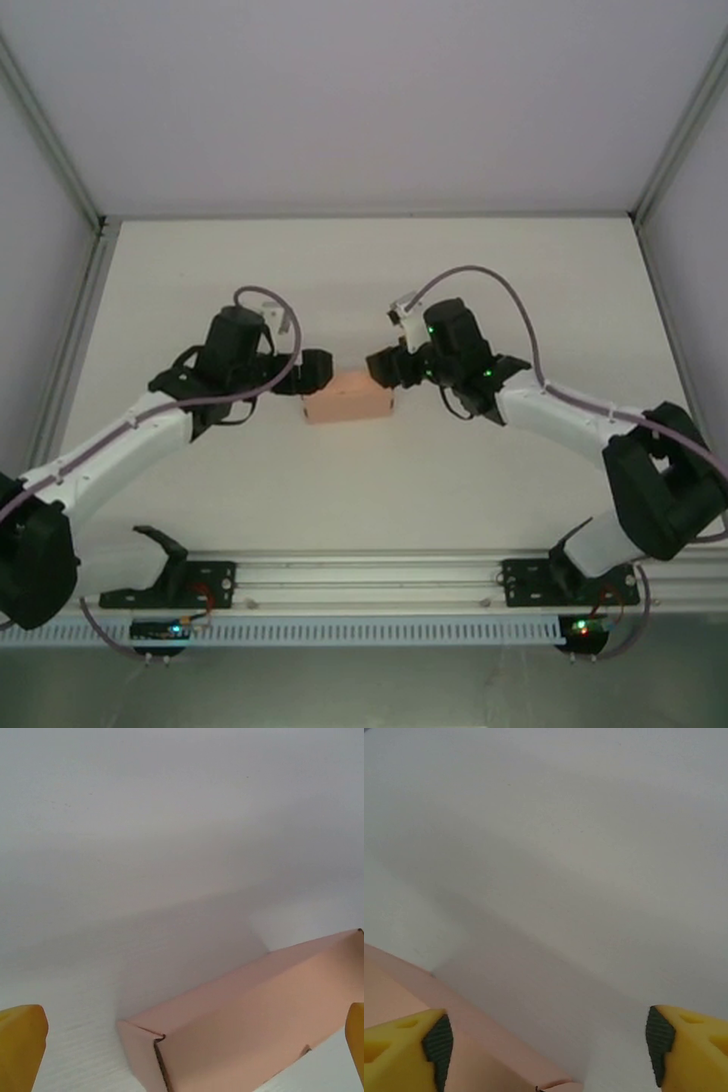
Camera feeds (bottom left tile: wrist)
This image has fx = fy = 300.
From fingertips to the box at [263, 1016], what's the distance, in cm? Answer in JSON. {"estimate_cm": 6.1}
